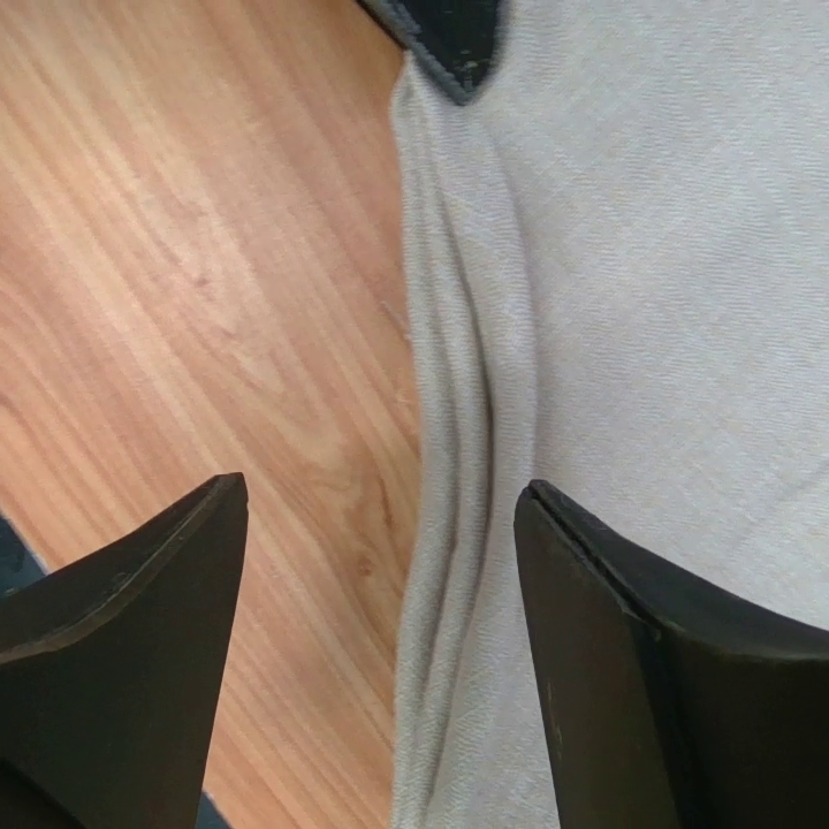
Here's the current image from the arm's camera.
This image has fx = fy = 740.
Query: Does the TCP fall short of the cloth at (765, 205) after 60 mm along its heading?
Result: Yes
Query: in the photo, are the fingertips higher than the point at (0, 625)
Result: Yes
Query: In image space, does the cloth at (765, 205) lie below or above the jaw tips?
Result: Above
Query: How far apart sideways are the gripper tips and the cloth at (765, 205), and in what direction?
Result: Right 10.2 cm
